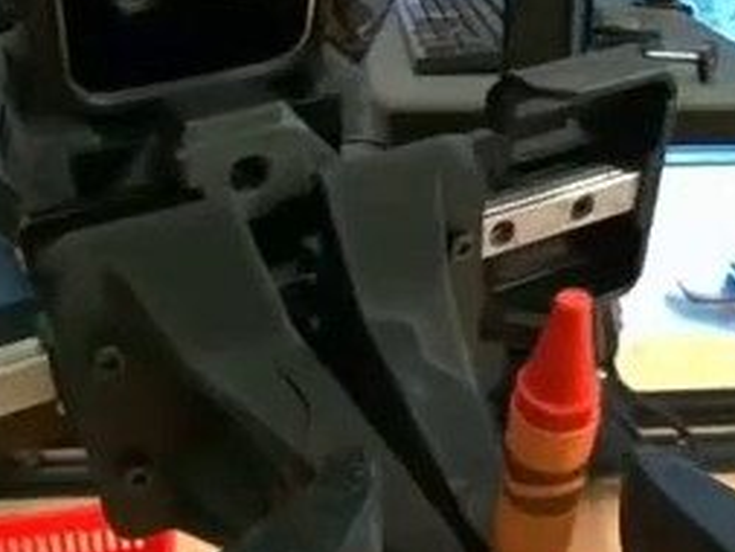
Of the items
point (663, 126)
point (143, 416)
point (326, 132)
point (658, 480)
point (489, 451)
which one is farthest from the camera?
point (663, 126)

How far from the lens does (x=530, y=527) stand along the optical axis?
0.10 meters

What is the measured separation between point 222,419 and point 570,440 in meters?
0.06

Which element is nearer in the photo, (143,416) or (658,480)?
(658,480)

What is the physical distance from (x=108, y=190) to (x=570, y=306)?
0.313 ft

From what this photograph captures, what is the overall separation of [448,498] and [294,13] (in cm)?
8.7

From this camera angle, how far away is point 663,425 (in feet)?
2.04

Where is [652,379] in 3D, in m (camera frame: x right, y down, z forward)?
(0.216, 0.078, 0.698)

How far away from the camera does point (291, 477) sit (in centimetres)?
12.7

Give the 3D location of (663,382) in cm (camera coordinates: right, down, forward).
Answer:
(22.5, 8.0, 69.7)

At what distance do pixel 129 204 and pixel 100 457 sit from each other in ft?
0.14

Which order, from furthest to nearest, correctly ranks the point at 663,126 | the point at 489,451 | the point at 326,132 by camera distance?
1. the point at 663,126
2. the point at 326,132
3. the point at 489,451

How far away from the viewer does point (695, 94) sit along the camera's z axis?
36.96 inches

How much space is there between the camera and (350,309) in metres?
0.14

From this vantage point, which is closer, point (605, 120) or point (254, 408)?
point (254, 408)

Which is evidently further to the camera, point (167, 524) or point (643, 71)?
point (643, 71)

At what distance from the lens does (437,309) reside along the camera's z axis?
142 mm

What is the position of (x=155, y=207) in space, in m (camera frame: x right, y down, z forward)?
(-0.034, -0.011, 0.158)

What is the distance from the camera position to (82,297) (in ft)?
0.44

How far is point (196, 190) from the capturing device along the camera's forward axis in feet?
0.50

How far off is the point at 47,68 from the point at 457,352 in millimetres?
77

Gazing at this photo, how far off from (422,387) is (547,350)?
45mm

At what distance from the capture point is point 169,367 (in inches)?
5.24
